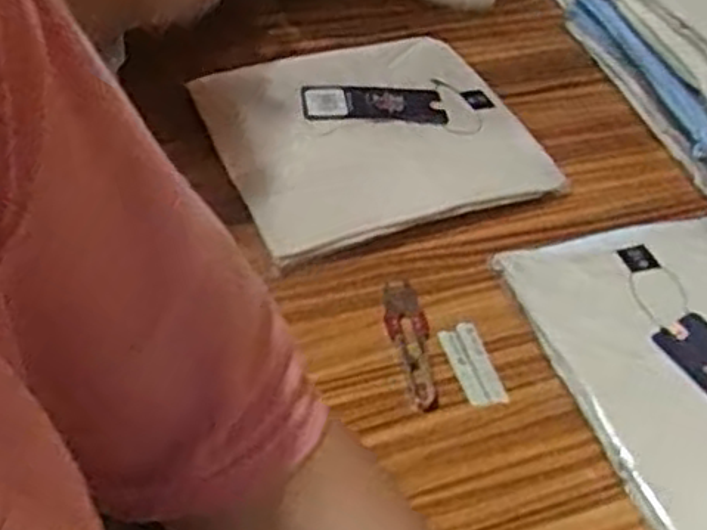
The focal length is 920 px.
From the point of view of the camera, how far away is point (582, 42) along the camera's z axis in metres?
0.891

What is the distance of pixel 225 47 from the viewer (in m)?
0.800

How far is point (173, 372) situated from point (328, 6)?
656 millimetres

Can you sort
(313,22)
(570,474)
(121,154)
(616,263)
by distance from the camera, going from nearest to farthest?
(121,154) < (570,474) < (616,263) < (313,22)

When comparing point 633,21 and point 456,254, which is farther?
point 633,21

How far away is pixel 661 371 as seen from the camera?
0.605 meters

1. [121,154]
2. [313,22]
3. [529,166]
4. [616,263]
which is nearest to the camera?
[121,154]

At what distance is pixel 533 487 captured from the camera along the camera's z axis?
56.8 centimetres

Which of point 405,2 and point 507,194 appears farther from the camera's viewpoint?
point 405,2

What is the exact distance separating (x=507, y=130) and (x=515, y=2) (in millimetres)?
240

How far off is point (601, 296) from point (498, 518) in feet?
0.584

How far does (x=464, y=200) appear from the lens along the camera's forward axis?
0.704 metres

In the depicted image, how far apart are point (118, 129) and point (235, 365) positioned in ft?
0.303

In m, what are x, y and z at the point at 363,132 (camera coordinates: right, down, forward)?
(0.009, -0.108, 0.739)

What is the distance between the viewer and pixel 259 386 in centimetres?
33.0

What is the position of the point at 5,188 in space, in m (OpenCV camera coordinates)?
(-0.087, -0.019, 0.229)

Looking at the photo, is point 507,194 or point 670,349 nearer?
point 670,349

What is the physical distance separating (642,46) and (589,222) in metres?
0.174

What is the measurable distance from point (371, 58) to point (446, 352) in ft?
1.002

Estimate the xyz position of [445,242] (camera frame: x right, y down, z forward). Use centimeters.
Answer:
(6.9, -1.8, 69.4)

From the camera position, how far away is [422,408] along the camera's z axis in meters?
0.597

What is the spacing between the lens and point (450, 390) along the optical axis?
606 mm

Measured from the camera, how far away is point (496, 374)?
2.027ft
